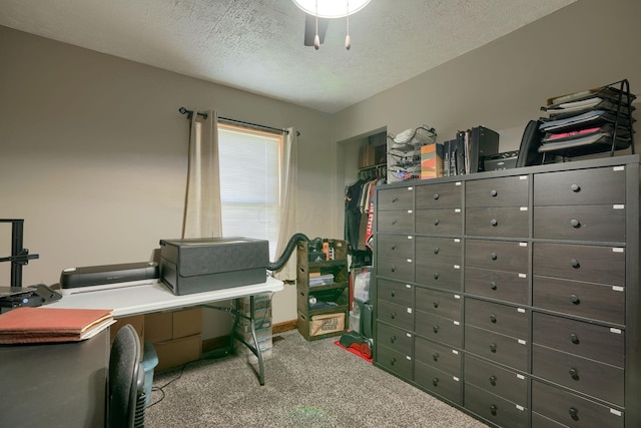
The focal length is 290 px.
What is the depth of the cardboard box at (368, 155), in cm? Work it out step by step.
Endpoints: (366, 144), (366, 167)
Physical size ≈ 29.3 cm
Apparent size = 167 - 144 = 23 px
Distance from the camera = focal length * physical size / apparent size = 290 * 29.3 / 23 = 369.4 cm
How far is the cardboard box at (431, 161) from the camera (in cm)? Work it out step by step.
Endpoints: (431, 143), (431, 178)
Physical size ≈ 26.5 cm
Apparent size = 178 - 143 = 35 px
Distance from the camera = focal length * physical size / apparent size = 290 * 26.5 / 35 = 219.6 cm
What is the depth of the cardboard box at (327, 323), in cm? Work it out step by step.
Endpoints: (309, 325), (345, 322)
Physical size ≈ 38.2 cm
Apparent size = sqrt((345 - 309)^2 + (325 - 322)^2) = 36 px
Distance from the camera = focal length * physical size / apparent size = 290 * 38.2 / 36 = 307.7 cm
